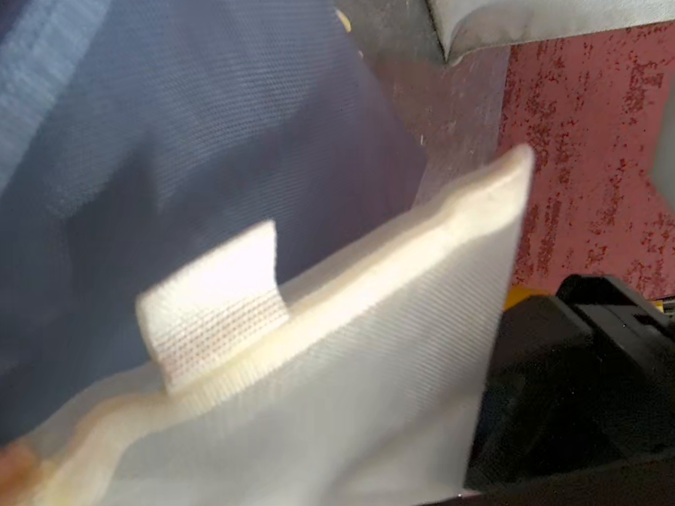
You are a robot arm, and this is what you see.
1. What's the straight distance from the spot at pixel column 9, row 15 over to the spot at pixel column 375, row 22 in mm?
Estimated: 205 millimetres.
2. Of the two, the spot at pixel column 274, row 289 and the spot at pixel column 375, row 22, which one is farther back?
The spot at pixel column 375, row 22 is deeper.
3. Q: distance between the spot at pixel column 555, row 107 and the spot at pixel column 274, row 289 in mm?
~599 millimetres
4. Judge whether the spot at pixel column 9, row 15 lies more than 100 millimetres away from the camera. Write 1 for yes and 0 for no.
0
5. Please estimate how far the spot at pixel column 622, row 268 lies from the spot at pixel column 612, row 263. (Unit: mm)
Straight line: 10 millimetres.
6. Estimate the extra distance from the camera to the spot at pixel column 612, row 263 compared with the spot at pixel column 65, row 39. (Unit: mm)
Roughly 573 millimetres.
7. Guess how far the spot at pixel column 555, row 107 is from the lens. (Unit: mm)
About 629 millimetres from the camera.
